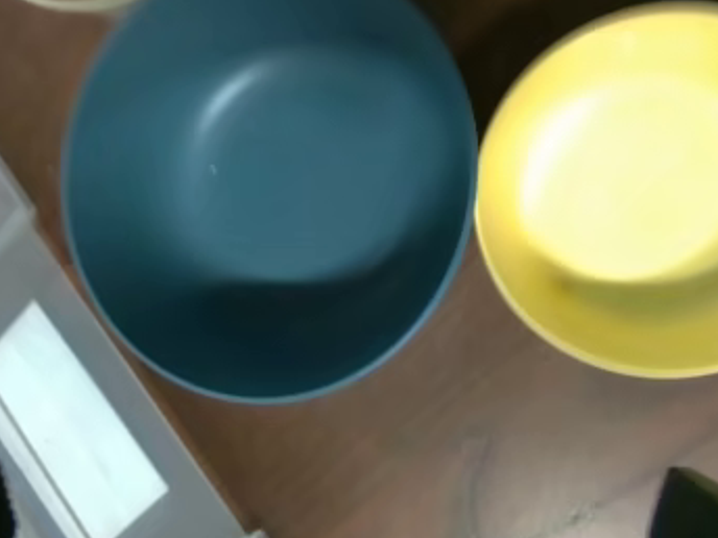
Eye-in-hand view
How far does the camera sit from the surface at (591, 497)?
10.8 inches
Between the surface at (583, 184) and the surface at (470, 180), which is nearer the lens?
the surface at (470, 180)
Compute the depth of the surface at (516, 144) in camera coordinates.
10.1 inches
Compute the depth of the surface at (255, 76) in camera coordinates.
11.8 inches
